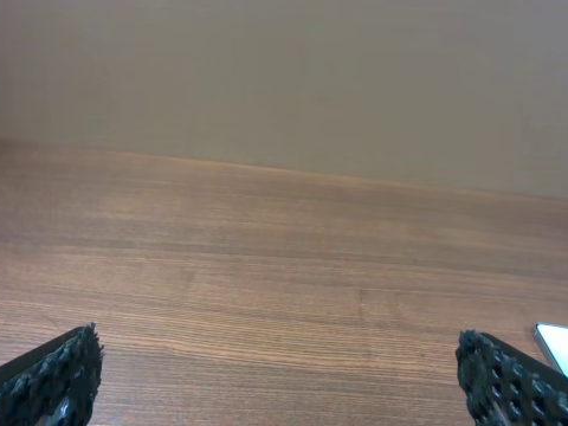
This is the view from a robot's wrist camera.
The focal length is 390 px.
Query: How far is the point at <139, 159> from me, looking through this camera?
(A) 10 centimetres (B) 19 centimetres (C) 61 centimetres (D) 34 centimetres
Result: (C)
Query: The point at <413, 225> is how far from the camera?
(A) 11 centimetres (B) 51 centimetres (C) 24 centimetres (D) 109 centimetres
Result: (B)
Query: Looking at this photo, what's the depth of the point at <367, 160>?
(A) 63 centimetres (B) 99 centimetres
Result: (A)
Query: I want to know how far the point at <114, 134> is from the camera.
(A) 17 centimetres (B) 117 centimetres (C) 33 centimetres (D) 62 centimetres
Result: (D)
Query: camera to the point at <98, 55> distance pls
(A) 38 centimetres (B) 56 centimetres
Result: (B)
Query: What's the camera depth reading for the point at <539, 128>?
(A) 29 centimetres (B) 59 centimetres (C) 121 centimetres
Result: (B)
